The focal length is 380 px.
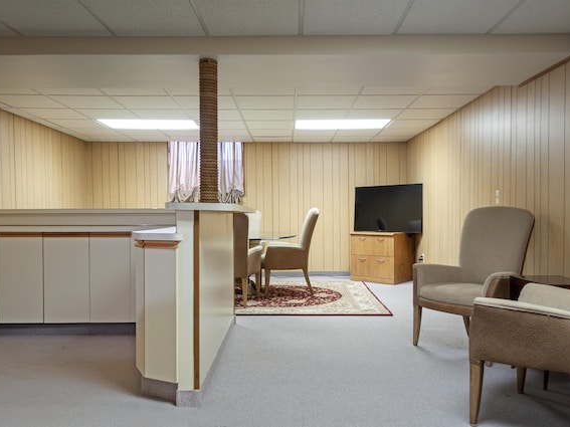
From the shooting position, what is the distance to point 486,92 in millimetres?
3843

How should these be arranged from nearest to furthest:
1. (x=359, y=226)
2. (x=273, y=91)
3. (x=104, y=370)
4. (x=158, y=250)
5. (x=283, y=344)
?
(x=158, y=250) < (x=104, y=370) < (x=283, y=344) < (x=273, y=91) < (x=359, y=226)

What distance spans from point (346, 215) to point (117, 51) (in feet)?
15.0

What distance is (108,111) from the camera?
4.58 meters

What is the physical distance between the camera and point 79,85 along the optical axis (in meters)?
3.43

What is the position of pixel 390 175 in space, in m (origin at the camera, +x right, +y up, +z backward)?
(1.83, 0.66, -6.51)

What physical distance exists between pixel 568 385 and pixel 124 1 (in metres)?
3.52

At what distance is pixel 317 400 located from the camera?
204 cm

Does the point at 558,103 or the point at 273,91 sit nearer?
the point at 558,103

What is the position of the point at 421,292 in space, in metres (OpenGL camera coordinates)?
(1.01, -0.59, -2.77)

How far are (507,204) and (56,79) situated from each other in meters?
4.19

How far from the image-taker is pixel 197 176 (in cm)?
656

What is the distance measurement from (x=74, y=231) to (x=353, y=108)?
3.18 m

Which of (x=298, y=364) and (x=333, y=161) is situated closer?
(x=298, y=364)

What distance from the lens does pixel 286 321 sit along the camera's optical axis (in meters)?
3.60

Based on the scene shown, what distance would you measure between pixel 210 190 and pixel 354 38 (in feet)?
5.16

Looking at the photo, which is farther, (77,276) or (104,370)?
(77,276)

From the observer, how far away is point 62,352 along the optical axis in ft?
9.33

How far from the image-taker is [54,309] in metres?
3.19

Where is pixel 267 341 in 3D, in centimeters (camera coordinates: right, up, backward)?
(-13, -102, -302)

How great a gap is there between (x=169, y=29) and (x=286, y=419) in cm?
261

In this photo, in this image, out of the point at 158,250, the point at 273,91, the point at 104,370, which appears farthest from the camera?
the point at 273,91

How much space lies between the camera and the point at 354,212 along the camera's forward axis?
647 cm
